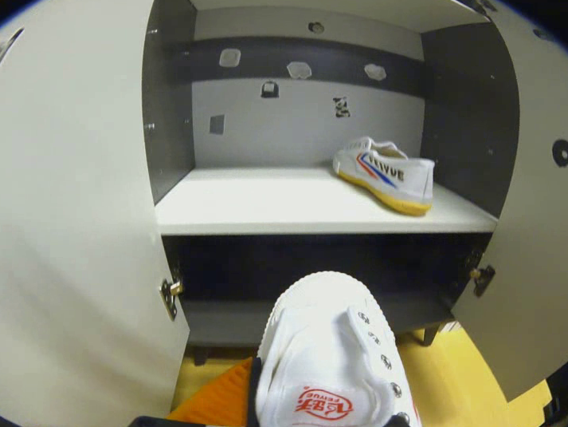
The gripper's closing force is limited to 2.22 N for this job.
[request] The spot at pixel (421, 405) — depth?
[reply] 27.2 centimetres.
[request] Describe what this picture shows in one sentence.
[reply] A gripper holds a white shoe in front of an open cabinet, where another white shoe with red and blue stripes sits on the shelf.
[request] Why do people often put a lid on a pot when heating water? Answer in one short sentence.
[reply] A lid keeps heat in so the water boils sooner.
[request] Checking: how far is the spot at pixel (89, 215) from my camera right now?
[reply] 13.4 centimetres.
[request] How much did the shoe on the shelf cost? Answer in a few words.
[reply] Can't tell from the photo.
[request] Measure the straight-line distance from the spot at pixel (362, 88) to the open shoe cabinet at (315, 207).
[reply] 34.5 centimetres.
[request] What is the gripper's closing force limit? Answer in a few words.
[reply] 2.22 N
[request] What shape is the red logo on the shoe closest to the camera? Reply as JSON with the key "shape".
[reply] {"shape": "oval"}
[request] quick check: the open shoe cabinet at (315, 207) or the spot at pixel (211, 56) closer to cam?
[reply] The open shoe cabinet at (315, 207).
